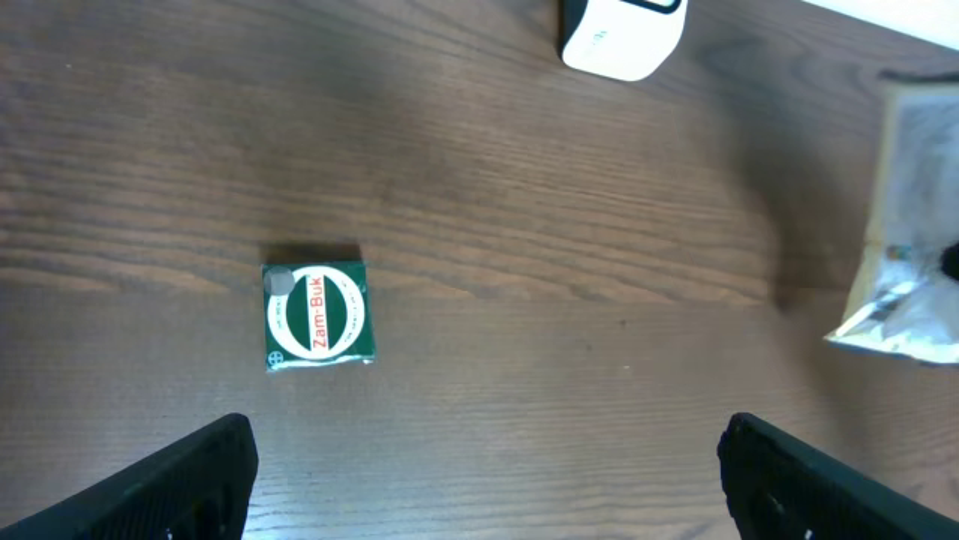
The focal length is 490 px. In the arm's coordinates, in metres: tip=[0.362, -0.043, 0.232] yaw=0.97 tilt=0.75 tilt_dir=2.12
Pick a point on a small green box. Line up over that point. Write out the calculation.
Small green box: at (318, 314)
Spot straight below the gripper: (347, 393)
Gap right in the image ≈ -0.023 m
Gap up in the image ≈ 0.047 m
Image right, in the arm's axes = (cos(yaw), sin(yaw)) = (cos(0.97), sin(0.97)) = (0.565, 0.825)
Image up, in the arm's axes = (-sin(yaw), cos(yaw)) = (-0.825, 0.565)
Move = gap right × image right + gap up × image up = -0.023 × (0.565, 0.825) + 0.047 × (-0.825, 0.565) = (-0.052, 0.008) m
Target = tip + move = (0.362, -0.043) + (-0.052, 0.008) = (0.310, -0.035) m
Length of the move = √((-0.052)² + 0.008²) = 0.053 m
Lined up before the move (within 0.02 m)? 0.053 ≥ 0.02, so no
